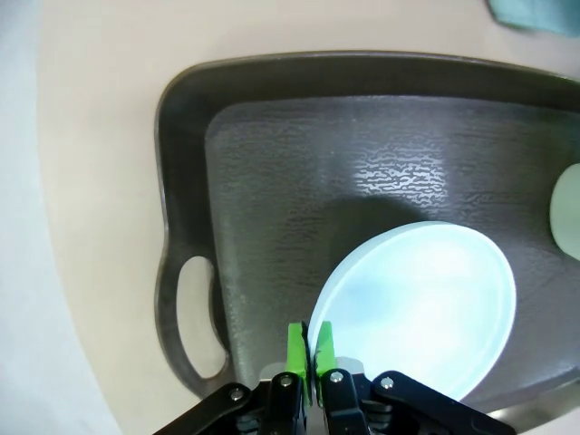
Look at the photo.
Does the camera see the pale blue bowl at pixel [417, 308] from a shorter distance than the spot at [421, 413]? nope
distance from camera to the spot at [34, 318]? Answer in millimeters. about 198 mm
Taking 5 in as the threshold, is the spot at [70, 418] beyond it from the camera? yep
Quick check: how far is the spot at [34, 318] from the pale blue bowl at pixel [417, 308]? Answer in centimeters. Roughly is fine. about 27 cm
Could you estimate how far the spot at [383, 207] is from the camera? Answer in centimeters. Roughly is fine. about 18 cm
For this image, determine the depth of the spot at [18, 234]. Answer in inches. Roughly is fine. about 7 in
